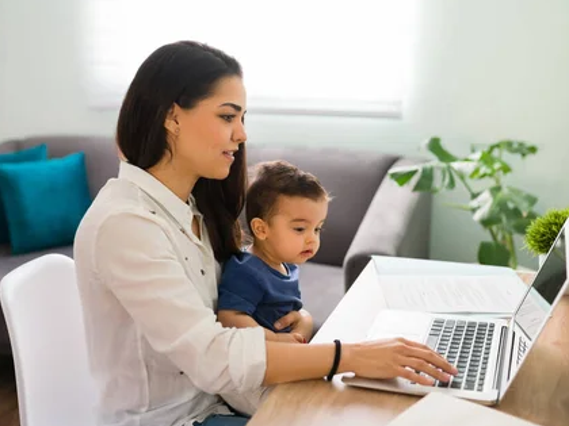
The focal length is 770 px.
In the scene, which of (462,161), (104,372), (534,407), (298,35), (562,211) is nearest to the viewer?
(534,407)

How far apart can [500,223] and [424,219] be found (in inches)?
19.9

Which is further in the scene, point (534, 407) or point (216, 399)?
point (216, 399)

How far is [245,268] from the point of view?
143 cm

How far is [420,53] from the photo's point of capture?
3045 millimetres

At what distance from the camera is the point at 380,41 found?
10.1 feet

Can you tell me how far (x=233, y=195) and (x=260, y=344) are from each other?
42cm

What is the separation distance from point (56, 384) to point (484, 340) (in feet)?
2.51

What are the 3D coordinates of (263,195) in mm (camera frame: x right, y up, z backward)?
(-41, 34, -1511)

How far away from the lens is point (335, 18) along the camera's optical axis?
3.12 meters

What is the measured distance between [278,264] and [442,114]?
1.72m

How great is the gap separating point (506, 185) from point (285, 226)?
5.28ft

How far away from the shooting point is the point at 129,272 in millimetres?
1176

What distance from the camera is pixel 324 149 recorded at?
313 cm

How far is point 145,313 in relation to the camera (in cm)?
117

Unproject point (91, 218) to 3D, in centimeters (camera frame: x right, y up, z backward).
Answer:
(-31, -1, -122)

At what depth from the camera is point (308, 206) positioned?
1.48 m

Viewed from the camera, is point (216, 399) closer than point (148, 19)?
Yes

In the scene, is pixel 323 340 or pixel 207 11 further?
pixel 207 11

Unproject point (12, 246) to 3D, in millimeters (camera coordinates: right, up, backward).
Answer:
(-1059, -132, -2990)

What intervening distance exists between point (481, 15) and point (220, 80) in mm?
1898

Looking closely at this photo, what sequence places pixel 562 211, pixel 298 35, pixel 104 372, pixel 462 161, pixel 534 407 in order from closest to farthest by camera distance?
pixel 534 407
pixel 104 372
pixel 562 211
pixel 462 161
pixel 298 35

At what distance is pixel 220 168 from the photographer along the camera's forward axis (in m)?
1.36
